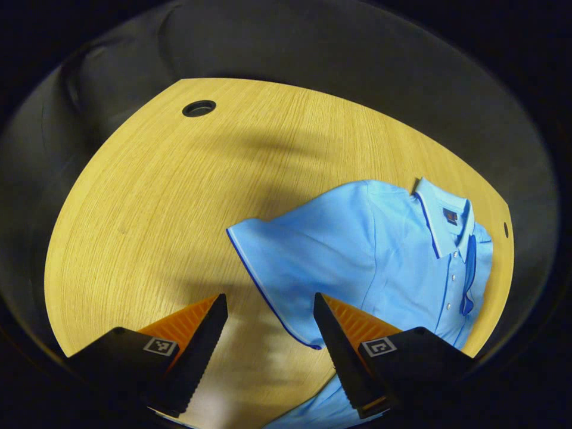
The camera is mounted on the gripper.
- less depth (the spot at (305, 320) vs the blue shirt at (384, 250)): The spot at (305, 320)
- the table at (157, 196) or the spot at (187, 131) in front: The table at (157, 196)
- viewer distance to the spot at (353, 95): 0.29 m
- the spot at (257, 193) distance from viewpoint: 0.19 m
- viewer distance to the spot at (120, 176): 0.17 m
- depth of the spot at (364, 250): 0.18 m
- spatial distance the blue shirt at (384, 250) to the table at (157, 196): 0.25 m
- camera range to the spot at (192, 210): 0.17 m
